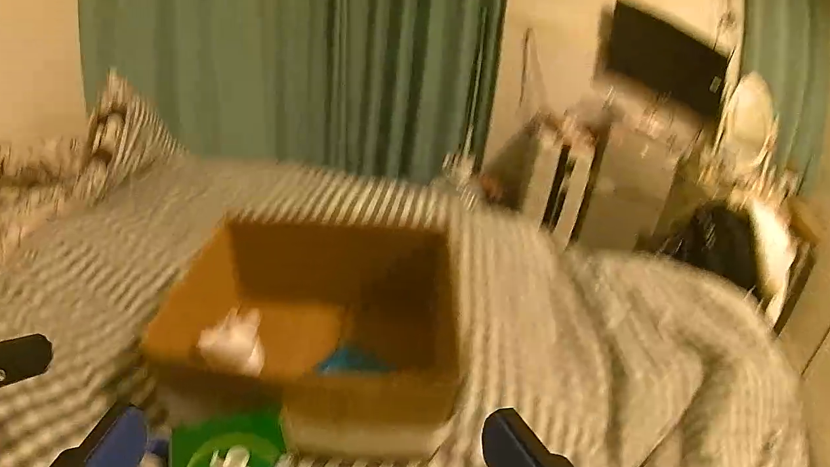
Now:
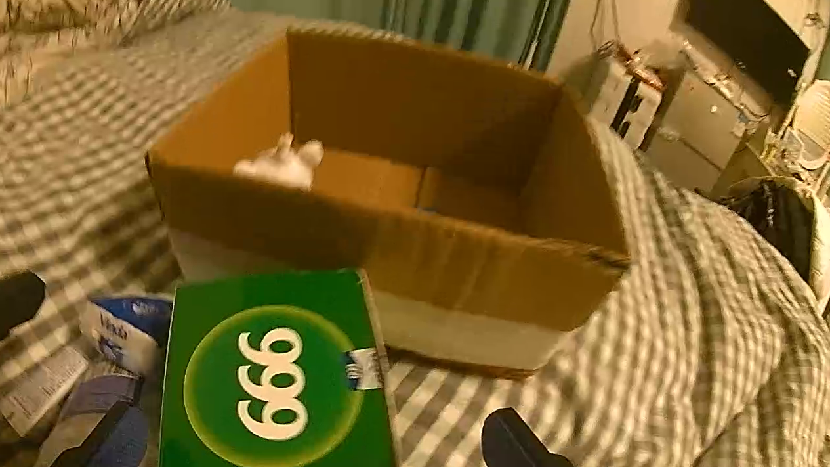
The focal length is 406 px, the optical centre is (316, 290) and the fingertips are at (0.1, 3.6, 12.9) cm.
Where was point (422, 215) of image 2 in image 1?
[308, 379]
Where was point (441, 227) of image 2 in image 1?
[320, 387]
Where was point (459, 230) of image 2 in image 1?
[330, 388]
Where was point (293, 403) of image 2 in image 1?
out of view
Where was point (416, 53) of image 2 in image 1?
[326, 229]
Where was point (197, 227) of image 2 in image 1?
[176, 385]
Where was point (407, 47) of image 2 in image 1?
[318, 225]
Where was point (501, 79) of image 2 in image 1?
[392, 236]
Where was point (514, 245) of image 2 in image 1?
[370, 390]
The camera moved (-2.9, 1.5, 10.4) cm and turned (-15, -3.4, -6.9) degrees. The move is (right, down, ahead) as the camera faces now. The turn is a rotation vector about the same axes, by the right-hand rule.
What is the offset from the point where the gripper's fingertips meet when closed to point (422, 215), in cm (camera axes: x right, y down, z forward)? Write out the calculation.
Match in image 1: (308, 379)
Lens distortion: small
Corrected for the turn = (308, 379) rotated by (15, 3.4, 6.9) degrees = (328, 271)
Shift in x = 328 - 422 = -94 px
Pixels from centre = 328 - 316 = 12 px
Depth = (focal length * move right - pixels from centre * move ahead) / shift = (406 * (-2.9) - 12 * 10.4) / (-94) = (-1177.4 - 124.8) / (-94) = -1302.2 / (-94) = 13.9 cm
Right of the camera: about 3.8 cm
Down from the camera: about -2.7 cm
From the fingertips = (right, down, depth) - fingertips = (3.8, -2.7, 13.9) - (0.1, 3.6, 12.9) = (3.7, -6.3, 1.0) cm
Between the fingers? no
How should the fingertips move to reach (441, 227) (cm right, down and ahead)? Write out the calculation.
Match in image 1: (320, 387)
Lens distortion: small
Corrected for the turn = (320, 387) rotated by (15, 3.4, 6.9) degrees = (339, 280)
Shift in x = 339 - 441 = -102 px
Pixels from centre = 339 - 316 = 23 px
Depth = (focal length * move right - pixels from centre * move ahead) / shift = (406 * (-2.9) - 23 * 10.4) / (-102) = (-1177.4 - 239.2) / (-102) = -1416.6 / (-102) = 13.9 cm
Right of the camera: about 4.5 cm
Down from the camera: about -2.3 cm
From the fingertips = (right, down, depth) - fingertips = (4.5, -2.3, 13.9) - (0.1, 3.6, 12.9) = (4.4, -5.9, 1.0) cm
Between the fingers? no
